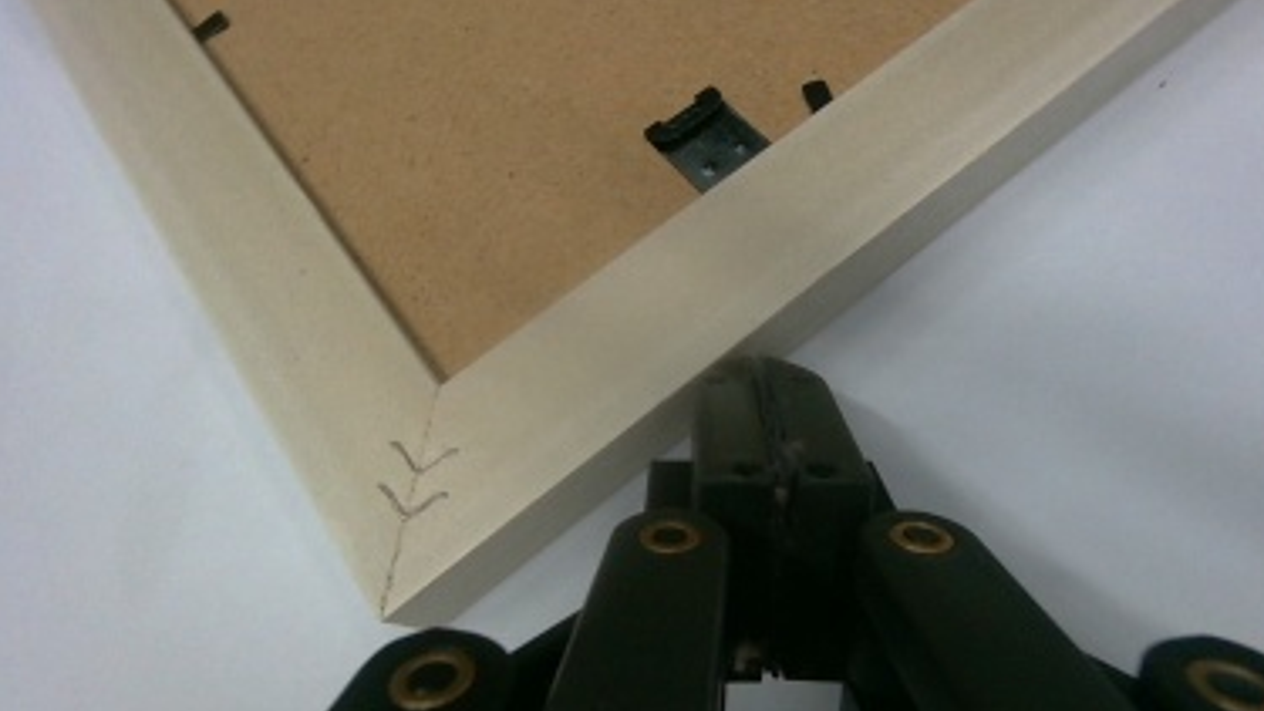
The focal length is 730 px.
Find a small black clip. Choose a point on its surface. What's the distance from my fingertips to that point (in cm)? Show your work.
Where the fingertips would meet: at (737, 443), depth ≈ 11.2 cm
Small black clip: at (709, 143), depth ≈ 14.2 cm
Forward = object depth - fingertip depth = 14.2 - 11.2 = 3.0 cm
Right of the fingertips ≈ -0.3 cm
Down from the fingertips ≈ -5.6 cm
Distance = √(forward² + right² + down²) = √(3.0² + (-0.3)² + (-5.6)²) = 6.4 cm
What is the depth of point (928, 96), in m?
0.12
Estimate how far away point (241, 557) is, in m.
0.14
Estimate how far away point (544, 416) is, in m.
0.10
